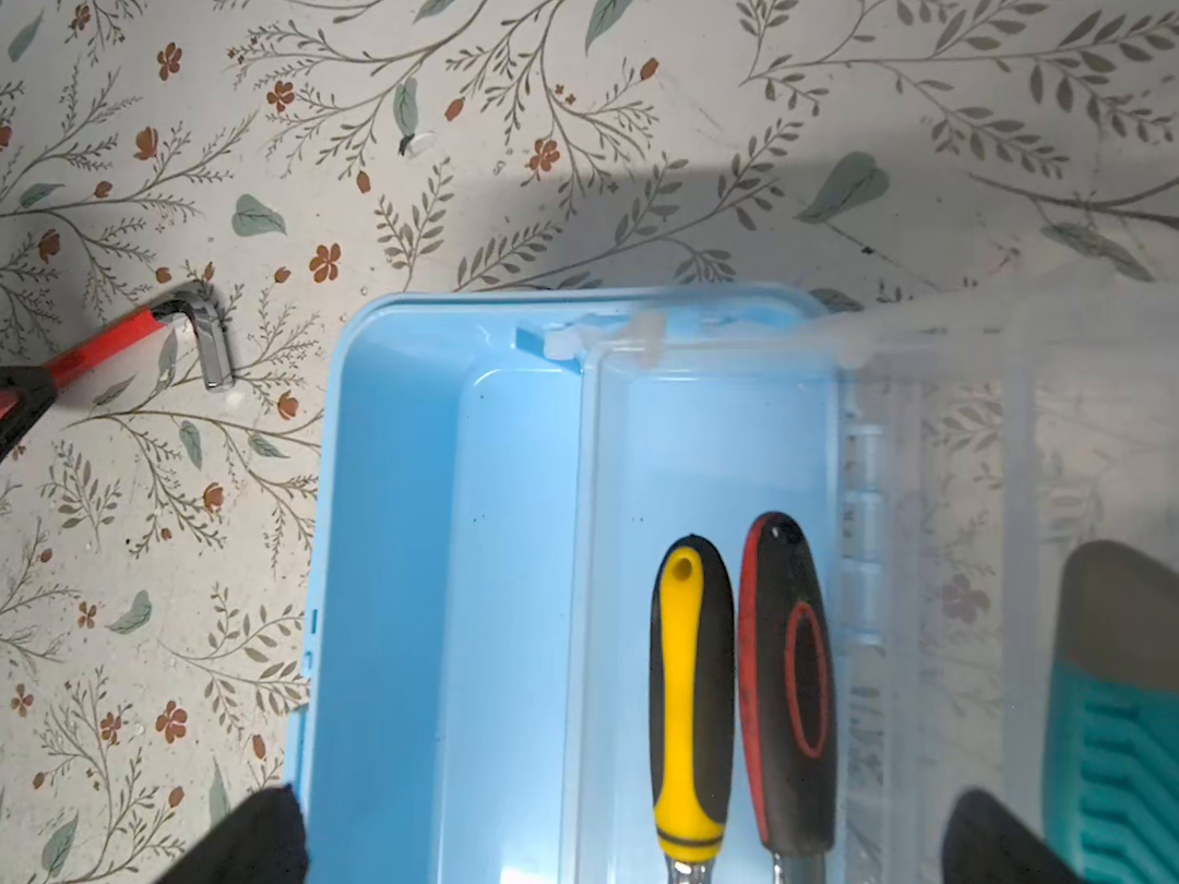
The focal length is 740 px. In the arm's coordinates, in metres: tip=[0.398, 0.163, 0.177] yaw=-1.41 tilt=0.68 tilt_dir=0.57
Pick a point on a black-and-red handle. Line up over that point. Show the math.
Black-and-red handle: pixel (786, 655)
Where the gripper would land: (714, 706)
Offset right in the image ≈ 0.016 m
Offset up in the image ≈ 0.012 m
Image right, in the arm's axes = (cos(yaw), sin(yaw)) = (cos(-1.41), sin(-1.41)) = (0.160, -0.987)
Image up, in the arm's axes = (-sin(yaw), cos(yaw)) = (0.987, 0.160)
Move = offset right × image right + offset up × image up = 0.016 × (0.160, -0.987) + 0.012 × (0.987, 0.160) = (0.014, -0.014) m
Target = tip + move = (0.398, 0.163) + (0.014, -0.014) = (0.412, 0.149) m
Length of the move = √(0.014² + (-0.014)²) = 0.01980 m
Already lined up (within 0.02 m)? 0.01980 < 0.02, so yes
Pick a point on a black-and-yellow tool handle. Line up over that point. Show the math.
Black-and-yellow tool handle: pixel (692, 590)
Where the gripper would land: (714, 706)
Offset right in the image ≈ -0.004 m
Offset up in the image ≈ 0.023 m
Image right, in the arm's axes = (cos(yaw), sin(yaw)) = (cos(-1.41), sin(-1.41)) = (0.160, -0.987)
Image up, in the arm's axes = (-sin(yaw), cos(yaw)) = (0.987, 0.160)
Move = offset right × image right + offset up × image up = -0.004 × (0.160, -0.987) + 0.023 × (0.987, 0.160) = (0.022, 0.008) m
Target = tip + move = (0.398, 0.163) + (0.022, 0.008) = (0.420, 0.171) m
Length of the move = √(0.022² + 0.008²) = 0.023 m
Already lined up (within 0.02 m)? 0.023 ≥ 0.02, so no
